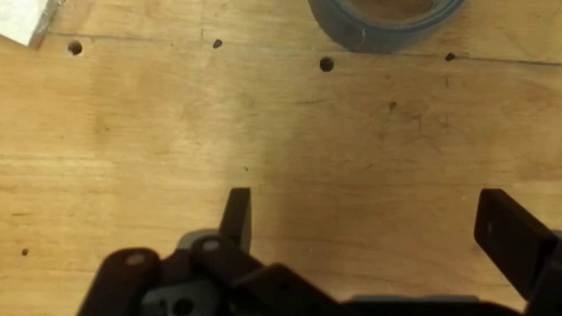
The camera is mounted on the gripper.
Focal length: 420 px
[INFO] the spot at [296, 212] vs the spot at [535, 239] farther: the spot at [296, 212]
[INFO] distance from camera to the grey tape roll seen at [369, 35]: 0.237m
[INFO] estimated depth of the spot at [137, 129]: 0.268m
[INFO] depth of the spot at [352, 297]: 0.269m
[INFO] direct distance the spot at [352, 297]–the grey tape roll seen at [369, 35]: 0.160m
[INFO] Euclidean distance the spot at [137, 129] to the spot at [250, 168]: 0.076m
